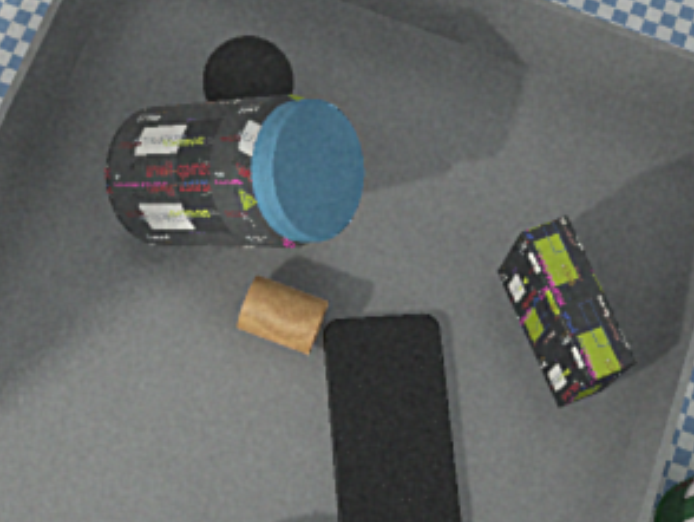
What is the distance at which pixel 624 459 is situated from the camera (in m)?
0.745

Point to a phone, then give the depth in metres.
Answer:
[390, 440], 0.730 metres

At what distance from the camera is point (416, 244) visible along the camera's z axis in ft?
2.549

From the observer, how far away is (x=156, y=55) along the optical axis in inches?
31.62

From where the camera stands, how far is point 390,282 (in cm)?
76.8

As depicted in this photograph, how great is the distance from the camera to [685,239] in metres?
0.790

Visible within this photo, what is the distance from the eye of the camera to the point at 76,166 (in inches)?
30.57

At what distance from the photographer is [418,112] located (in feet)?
2.638
